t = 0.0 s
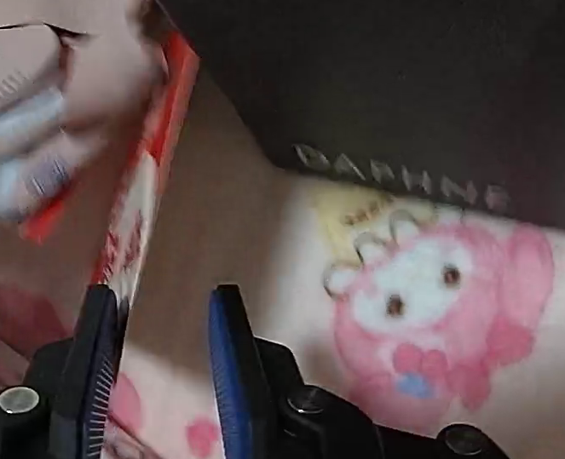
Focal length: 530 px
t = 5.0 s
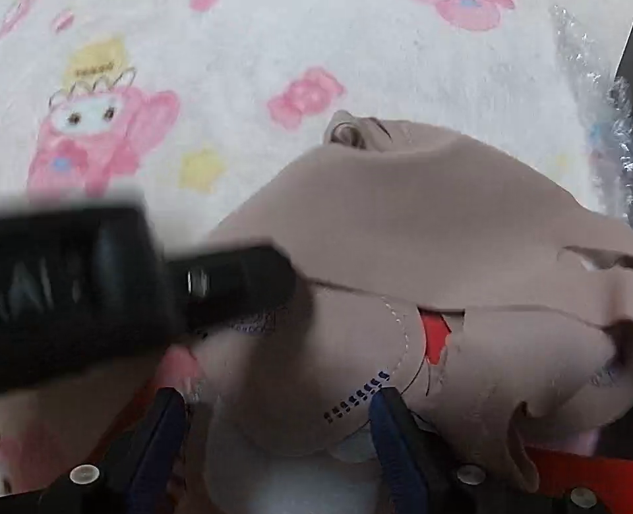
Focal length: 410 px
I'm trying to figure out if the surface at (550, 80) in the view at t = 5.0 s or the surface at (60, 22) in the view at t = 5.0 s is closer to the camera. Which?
Looks like the surface at (550, 80) in the view at t = 5.0 s.

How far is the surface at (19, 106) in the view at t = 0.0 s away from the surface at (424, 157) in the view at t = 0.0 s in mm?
Somewhere around 125 millimeters.

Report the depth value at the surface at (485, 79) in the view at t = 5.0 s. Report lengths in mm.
Approximately 142 millimeters.

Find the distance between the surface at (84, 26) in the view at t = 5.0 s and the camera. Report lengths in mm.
The camera is 192 millimeters from the surface at (84, 26) in the view at t = 5.0 s.

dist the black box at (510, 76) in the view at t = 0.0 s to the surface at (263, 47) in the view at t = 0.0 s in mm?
I'd say 55 millimeters.

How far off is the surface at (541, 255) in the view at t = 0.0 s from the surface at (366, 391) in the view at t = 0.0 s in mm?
About 73 millimeters, straight-line.

